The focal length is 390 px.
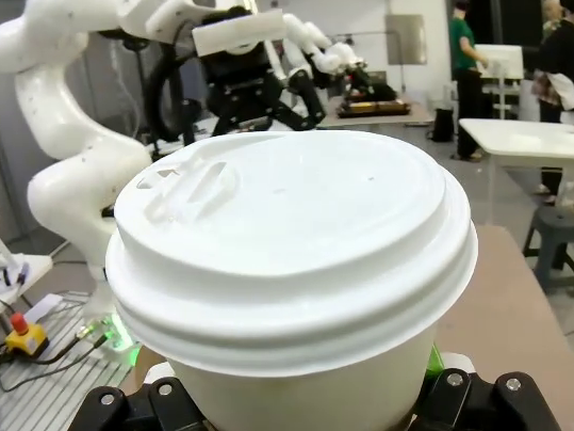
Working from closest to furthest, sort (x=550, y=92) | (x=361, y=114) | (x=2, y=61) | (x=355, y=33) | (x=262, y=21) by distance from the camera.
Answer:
(x=262, y=21) → (x=2, y=61) → (x=361, y=114) → (x=550, y=92) → (x=355, y=33)

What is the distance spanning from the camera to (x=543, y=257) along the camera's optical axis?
1672 millimetres

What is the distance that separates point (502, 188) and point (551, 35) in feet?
5.09

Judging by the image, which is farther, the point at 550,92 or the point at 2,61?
the point at 550,92

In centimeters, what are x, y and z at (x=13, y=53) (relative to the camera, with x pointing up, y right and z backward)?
(32.1, -53.6, -57.8)

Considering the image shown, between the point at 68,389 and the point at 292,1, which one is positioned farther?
the point at 292,1

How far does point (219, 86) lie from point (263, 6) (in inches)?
254.13

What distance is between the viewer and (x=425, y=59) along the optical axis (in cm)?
564.7

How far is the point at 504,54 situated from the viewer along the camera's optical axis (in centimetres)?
400.7

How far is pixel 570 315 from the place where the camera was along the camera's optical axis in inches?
59.93

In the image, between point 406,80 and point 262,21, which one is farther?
point 406,80

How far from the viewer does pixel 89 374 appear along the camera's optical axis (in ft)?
2.21

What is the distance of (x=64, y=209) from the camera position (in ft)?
1.91

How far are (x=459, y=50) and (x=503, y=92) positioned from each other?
105.0cm

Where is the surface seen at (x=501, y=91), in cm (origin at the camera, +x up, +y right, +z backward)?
(158.6, 270.2, -422.4)

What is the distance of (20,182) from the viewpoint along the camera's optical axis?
2837 mm

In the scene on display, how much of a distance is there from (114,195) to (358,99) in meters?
1.80

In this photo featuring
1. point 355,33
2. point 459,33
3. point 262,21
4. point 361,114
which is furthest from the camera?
point 355,33

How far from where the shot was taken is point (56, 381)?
65.5 cm

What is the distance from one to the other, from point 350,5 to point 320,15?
1.742 ft

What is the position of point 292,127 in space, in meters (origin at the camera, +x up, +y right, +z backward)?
(0.096, 0.006, -0.416)

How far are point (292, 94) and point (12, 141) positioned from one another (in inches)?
129.62

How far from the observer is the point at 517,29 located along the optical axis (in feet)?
16.50
